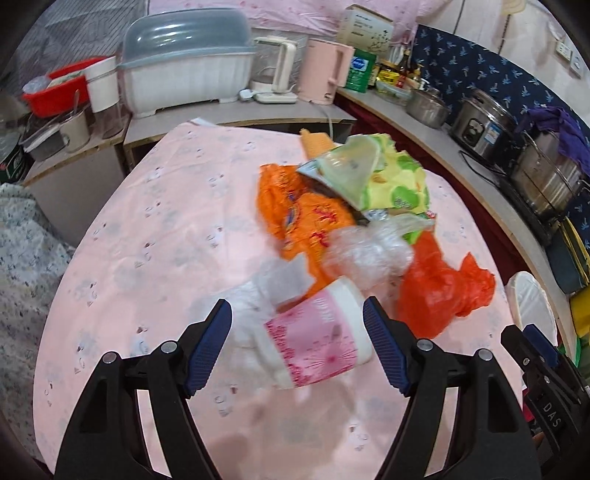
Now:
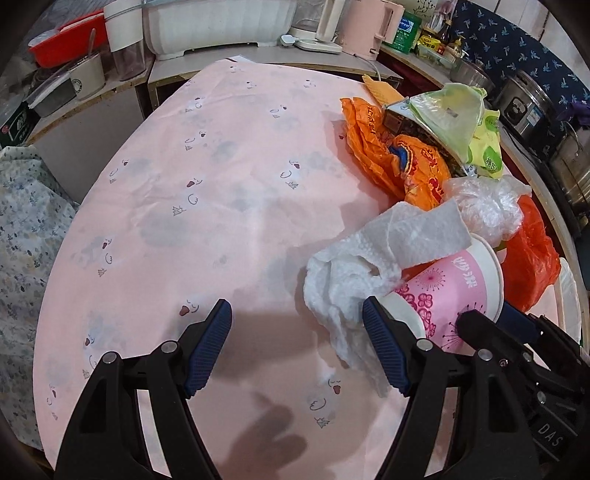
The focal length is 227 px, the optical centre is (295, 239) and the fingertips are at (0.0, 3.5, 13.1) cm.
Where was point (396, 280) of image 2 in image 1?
[273, 314]
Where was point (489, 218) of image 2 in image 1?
[367, 259]
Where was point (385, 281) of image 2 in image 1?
[265, 315]
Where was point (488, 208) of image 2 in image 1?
[366, 250]
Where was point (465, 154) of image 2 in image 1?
[360, 202]
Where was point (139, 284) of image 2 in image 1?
[113, 312]
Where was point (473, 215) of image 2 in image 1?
[344, 260]
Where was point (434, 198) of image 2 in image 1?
[319, 248]
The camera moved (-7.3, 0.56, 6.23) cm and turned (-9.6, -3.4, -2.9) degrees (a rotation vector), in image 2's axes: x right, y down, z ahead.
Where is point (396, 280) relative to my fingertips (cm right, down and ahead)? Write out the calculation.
In image 1: (273, 314)
Lens distortion: too large to triangulate
Depth ≈ 12.8 cm
Right of the camera ≈ 6.2 cm
Down from the camera ≈ 2.5 cm
Offset = (right, down, depth) − fingertips = (6.2, 2.5, 12.8) − (0.0, 3.5, 13.1) = (6.2, -1.0, -0.3) cm
Between the fingers? no
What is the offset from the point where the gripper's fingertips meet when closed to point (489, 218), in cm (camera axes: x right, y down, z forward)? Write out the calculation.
In image 1: (367, 259)
Lens distortion: too large to triangulate
Depth ≈ 12.2 cm
Right of the camera ≈ 14.4 cm
Down from the camera ≈ -1.5 cm
Offset = (right, down, depth) − fingertips = (14.4, -1.5, 12.2) − (0.0, 3.5, 13.1) = (14.4, -5.0, -0.9) cm
Between the fingers? no
